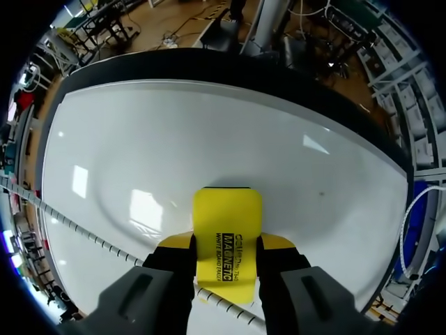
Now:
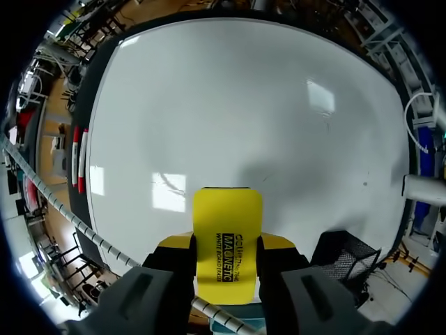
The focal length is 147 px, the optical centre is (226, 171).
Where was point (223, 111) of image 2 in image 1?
[123, 271]
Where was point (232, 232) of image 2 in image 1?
moved
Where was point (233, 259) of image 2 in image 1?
moved
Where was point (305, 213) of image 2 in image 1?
out of view
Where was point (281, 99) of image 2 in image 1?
hidden
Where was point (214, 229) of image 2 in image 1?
moved
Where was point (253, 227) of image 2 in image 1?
moved
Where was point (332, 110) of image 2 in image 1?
hidden
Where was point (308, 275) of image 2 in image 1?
on the gripper
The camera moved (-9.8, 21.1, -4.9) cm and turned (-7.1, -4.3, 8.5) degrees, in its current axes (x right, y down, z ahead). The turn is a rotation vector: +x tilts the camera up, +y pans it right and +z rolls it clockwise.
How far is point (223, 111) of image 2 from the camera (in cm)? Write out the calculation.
In image 1: (123, 271)
Lens distortion: too large to triangulate
Depth ≈ 19.1 cm
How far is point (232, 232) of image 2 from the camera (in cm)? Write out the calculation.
In image 1: it moved, so can't triangulate
Depth ≈ 9.2 cm
